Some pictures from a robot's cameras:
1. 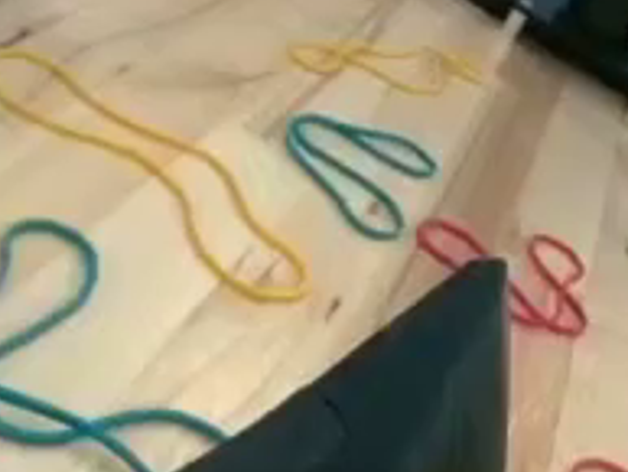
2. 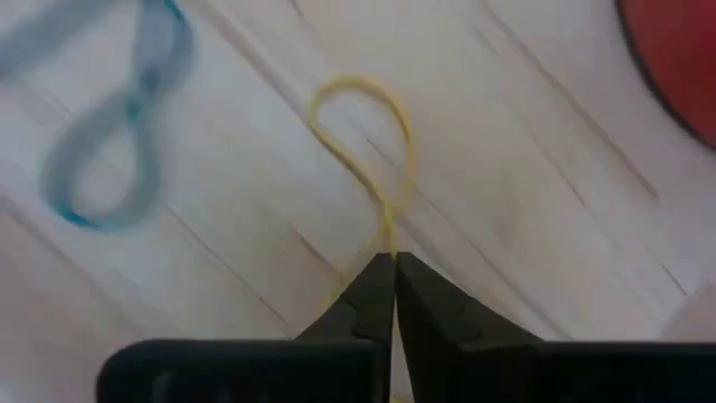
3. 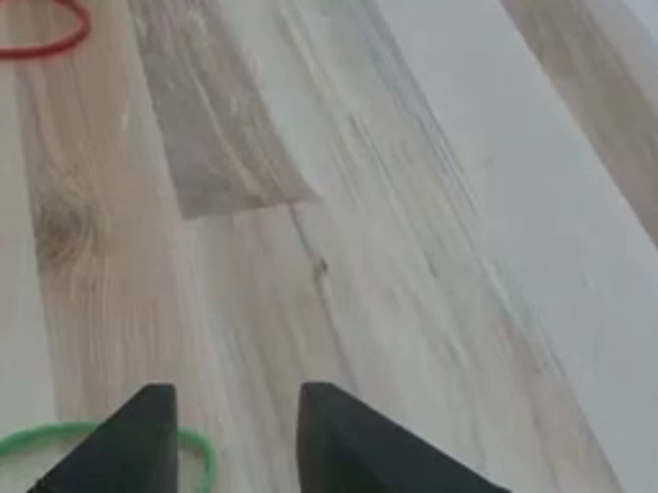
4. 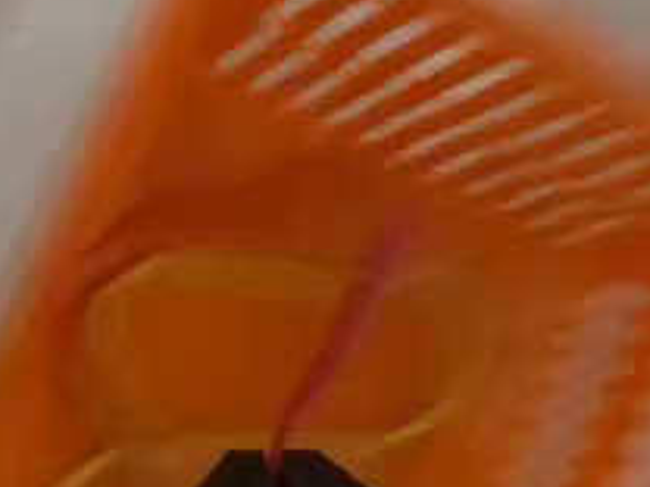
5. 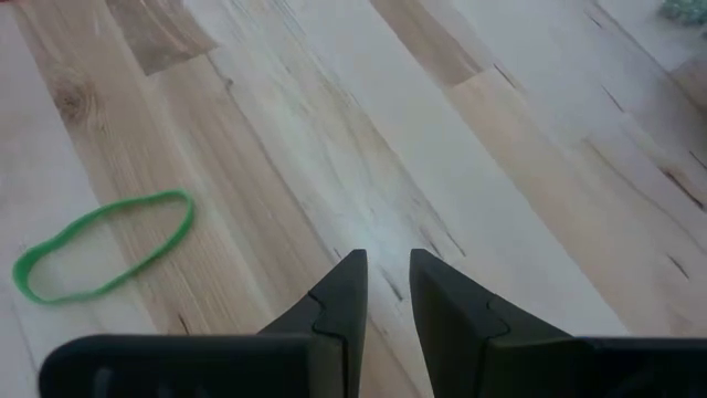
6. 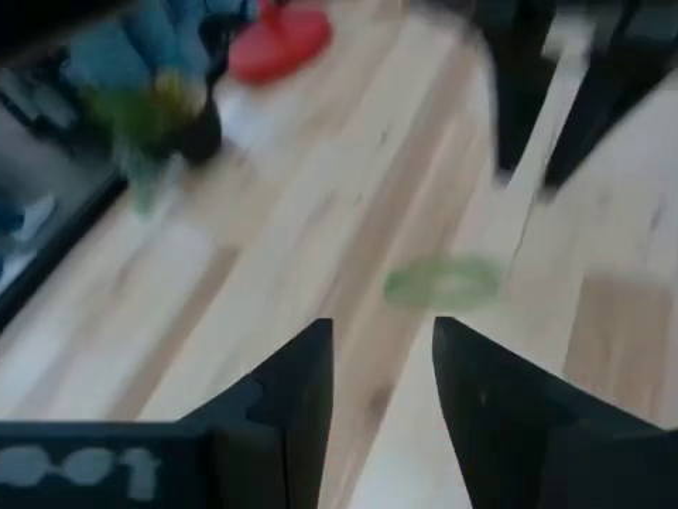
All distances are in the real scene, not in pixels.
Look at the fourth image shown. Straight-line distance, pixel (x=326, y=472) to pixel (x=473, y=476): ten centimetres.
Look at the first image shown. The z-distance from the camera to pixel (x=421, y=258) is forty-five centimetres.
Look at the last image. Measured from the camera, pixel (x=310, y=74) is fifty-seven centimetres away.
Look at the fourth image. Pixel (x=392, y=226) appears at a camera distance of nineteen centimetres.
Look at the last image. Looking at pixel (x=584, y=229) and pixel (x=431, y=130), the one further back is pixel (x=431, y=130).
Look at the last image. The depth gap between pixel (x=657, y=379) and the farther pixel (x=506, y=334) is four centimetres.
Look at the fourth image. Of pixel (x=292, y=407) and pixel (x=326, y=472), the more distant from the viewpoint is pixel (x=292, y=407).
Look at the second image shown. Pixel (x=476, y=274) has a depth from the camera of twelve centimetres.
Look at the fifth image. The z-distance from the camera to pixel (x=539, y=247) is seventeen centimetres.
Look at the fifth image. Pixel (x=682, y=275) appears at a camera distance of seventeen centimetres.
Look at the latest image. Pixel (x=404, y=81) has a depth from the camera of forty-eight centimetres.
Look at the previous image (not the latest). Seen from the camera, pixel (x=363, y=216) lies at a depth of seventeen centimetres.
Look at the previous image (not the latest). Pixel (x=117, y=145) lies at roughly seventeen centimetres from the camera.
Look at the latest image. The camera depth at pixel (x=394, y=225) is thirty-six centimetres.
